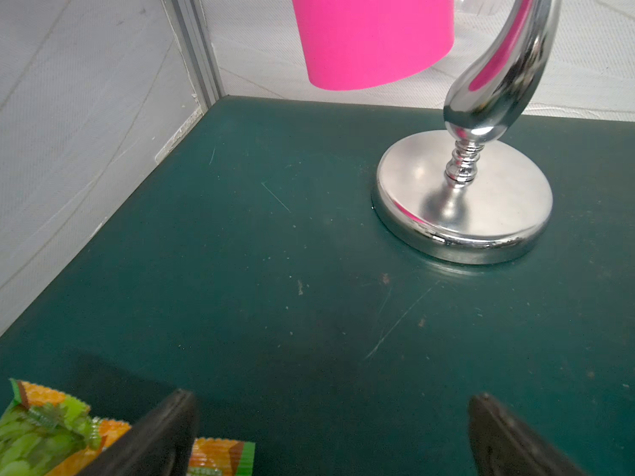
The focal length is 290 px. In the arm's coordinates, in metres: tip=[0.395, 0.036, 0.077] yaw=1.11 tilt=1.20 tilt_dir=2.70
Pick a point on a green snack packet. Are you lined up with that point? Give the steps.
Green snack packet: pixel (38, 446)
Going straight down, the gripper lands at: (338, 448)
Offset right in the picture ≈ -0.130 m
Offset up in the picture ≈ -0.003 m
Picture right, in the arm's axes = (cos(yaw), sin(yaw)) = (cos(1.11), sin(1.11)) = (0.445, 0.896)
Picture up, in the arm's axes = (-sin(yaw), cos(yaw)) = (-0.896, 0.445)
Move = offset right · picture right + offset up · picture up = -0.130 · (0.445, 0.896) + (-0.003) · (-0.896, 0.445) = (-0.055, -0.118) m
New position = tip + move = (0.395, 0.036) + (-0.055, -0.118) = (0.340, -0.082) m
Length of the move = √((-0.055)² + (-0.118)²) = 0.130 m
Lined up (within 0.02 m)? 0.130 ≥ 0.02, so no
